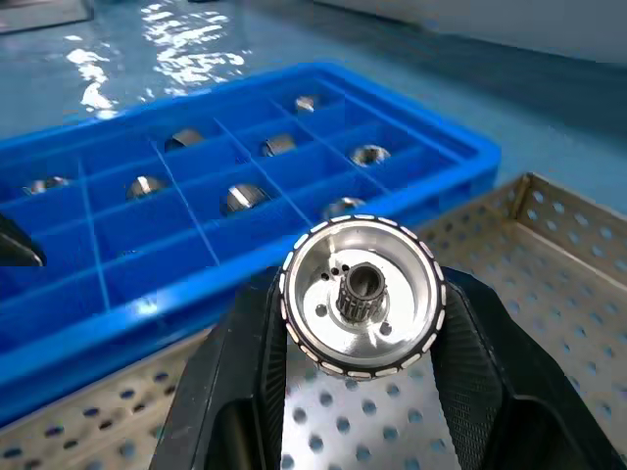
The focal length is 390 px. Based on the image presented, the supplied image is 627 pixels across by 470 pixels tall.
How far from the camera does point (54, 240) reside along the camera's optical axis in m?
0.239

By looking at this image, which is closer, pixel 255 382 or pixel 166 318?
pixel 255 382

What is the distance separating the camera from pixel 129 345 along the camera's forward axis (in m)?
0.175

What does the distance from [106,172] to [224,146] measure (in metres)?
0.093

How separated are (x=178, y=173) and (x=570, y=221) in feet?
0.936

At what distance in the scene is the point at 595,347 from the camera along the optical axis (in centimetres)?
20.6

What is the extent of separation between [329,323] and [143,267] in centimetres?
17.3

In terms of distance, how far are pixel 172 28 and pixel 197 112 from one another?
555 millimetres

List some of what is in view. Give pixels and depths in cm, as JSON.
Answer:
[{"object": "metal roller", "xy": [362, 296], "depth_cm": 7.8}]

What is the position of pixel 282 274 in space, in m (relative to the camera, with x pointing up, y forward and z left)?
(-0.009, 0.085, 0.006)

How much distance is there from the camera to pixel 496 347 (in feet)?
0.211

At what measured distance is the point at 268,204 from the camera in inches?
9.73

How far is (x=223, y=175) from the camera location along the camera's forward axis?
278mm

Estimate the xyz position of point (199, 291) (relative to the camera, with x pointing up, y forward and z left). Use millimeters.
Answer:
(-26, 176, 49)

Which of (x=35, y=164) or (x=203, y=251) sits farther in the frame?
(x=35, y=164)

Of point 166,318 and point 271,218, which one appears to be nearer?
point 166,318

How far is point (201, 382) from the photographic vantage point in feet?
0.204

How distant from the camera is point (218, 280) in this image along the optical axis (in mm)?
181
